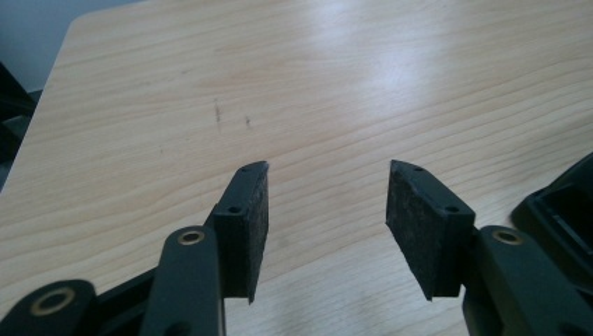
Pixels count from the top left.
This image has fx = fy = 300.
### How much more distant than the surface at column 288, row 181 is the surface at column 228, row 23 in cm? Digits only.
15.1

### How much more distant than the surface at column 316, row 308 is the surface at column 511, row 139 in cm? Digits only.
5.4

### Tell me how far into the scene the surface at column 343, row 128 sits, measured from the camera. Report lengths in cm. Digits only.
21.4

